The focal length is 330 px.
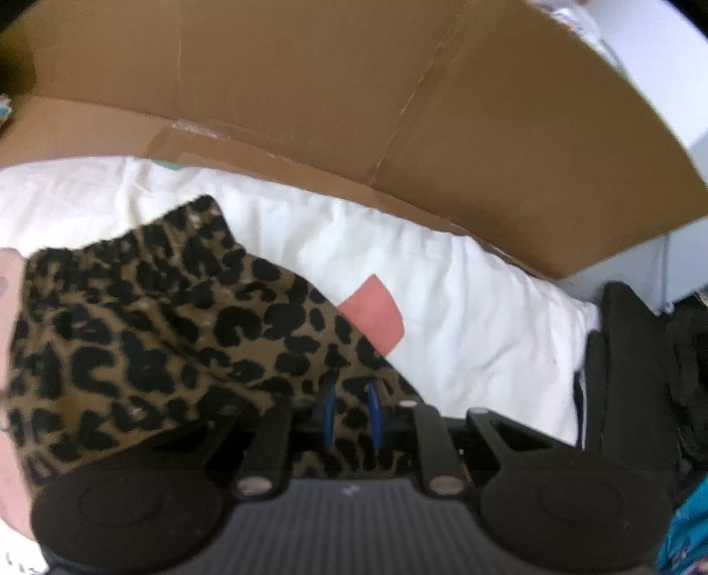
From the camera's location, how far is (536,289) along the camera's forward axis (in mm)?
277

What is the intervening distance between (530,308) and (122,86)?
1.714ft

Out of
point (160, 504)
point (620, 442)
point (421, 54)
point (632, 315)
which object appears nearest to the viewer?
point (160, 504)

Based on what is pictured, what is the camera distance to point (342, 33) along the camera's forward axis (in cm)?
19.5

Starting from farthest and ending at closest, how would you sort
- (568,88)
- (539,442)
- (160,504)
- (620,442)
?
1. (620,442)
2. (568,88)
3. (539,442)
4. (160,504)

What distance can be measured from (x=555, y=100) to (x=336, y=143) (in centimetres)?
20.7

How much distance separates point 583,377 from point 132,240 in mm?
397

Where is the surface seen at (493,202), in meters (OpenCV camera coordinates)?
(0.135, -0.099, 0.287)

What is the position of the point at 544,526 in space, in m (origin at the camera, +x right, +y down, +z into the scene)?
(0.034, 0.039, 0.041)

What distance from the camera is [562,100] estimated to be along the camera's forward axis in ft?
0.529

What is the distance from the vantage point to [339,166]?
31.8cm

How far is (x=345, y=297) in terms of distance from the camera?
234mm

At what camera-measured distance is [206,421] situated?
7.7 centimetres

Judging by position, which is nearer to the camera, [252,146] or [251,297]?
[251,297]

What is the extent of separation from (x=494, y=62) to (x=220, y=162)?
0.815ft

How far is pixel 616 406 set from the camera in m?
0.245

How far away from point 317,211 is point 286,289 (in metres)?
0.088

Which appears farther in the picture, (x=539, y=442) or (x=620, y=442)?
(x=620, y=442)

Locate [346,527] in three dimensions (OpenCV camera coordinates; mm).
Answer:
(-1, 38, 47)

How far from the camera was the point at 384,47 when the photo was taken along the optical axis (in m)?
0.194

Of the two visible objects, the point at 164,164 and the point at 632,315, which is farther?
the point at 632,315

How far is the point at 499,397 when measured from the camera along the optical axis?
236mm
